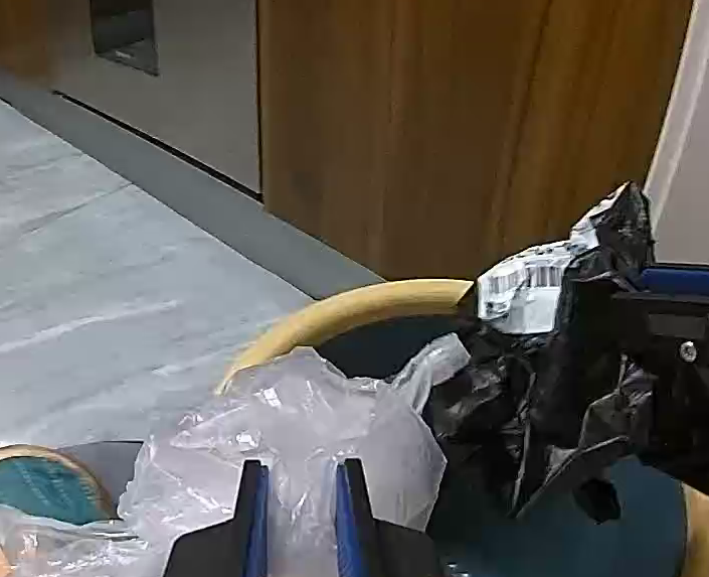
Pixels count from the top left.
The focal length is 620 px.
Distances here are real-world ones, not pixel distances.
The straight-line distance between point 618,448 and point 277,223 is 60.1 cm.
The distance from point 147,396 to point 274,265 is 24.5 cm.
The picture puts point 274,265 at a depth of 78.3 cm.
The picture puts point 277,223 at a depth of 73.3 cm.
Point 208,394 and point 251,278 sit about 19.9 cm from each other.
